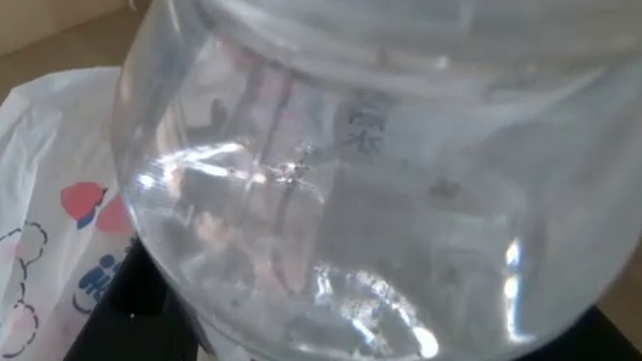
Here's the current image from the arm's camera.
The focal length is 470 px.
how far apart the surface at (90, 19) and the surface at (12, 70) 9.8 cm.
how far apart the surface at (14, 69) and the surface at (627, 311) 55.3 cm.
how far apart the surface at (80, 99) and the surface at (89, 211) 6.8 cm.
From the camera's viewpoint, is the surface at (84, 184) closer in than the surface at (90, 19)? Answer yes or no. Yes.
